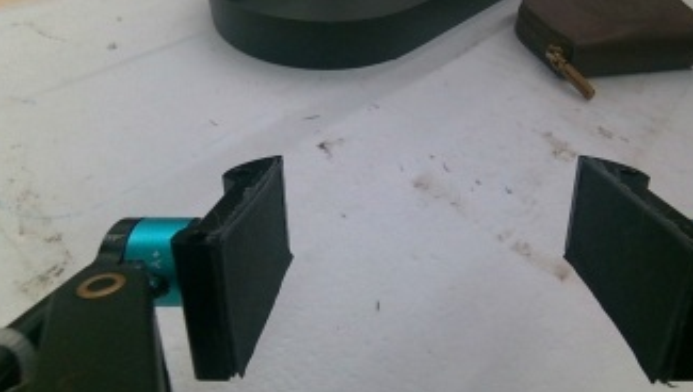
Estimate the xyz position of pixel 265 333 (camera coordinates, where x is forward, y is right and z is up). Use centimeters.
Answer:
(16.2, -2.7, -4.7)

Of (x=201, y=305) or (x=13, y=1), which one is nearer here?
(x=201, y=305)

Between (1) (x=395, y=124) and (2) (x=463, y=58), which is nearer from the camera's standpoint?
(1) (x=395, y=124)

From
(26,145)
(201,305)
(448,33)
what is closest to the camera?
(201,305)

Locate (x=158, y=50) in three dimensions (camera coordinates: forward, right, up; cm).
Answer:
(28.3, -11.0, 8.7)

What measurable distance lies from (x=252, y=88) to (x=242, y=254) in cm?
19.1

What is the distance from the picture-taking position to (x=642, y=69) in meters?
0.261

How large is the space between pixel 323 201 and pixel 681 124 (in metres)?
0.199

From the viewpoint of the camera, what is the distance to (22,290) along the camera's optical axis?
0.176m

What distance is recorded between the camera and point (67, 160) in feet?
0.723

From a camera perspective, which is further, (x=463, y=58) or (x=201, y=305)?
(x=463, y=58)

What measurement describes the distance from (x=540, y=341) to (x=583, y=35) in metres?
0.182

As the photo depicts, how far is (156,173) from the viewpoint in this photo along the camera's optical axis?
0.703ft

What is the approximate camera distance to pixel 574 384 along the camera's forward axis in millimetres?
147

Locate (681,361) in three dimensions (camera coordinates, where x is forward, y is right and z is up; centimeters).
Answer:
(7.1, 5.5, -2.7)

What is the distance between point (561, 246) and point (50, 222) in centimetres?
20.7

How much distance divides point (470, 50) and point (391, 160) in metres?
0.116

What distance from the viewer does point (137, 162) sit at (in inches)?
8.60

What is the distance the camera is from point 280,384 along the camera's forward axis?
5.92 inches

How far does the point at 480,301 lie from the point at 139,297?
0.426 ft

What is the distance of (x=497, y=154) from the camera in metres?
0.219

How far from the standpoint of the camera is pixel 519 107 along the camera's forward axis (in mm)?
244

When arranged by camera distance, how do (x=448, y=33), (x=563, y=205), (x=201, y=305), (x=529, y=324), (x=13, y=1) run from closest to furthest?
(x=201, y=305) → (x=529, y=324) → (x=563, y=205) → (x=448, y=33) → (x=13, y=1)
